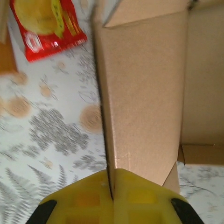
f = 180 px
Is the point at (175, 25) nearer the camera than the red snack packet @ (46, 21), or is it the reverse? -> The point at (175, 25).
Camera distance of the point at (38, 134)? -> Approximately 25.5 centimetres.
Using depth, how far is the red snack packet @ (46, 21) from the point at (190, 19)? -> Approximately 17.9 centimetres.
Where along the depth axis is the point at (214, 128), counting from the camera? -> Approximately 26.4 centimetres.
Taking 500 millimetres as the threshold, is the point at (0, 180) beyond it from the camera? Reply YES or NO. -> NO.
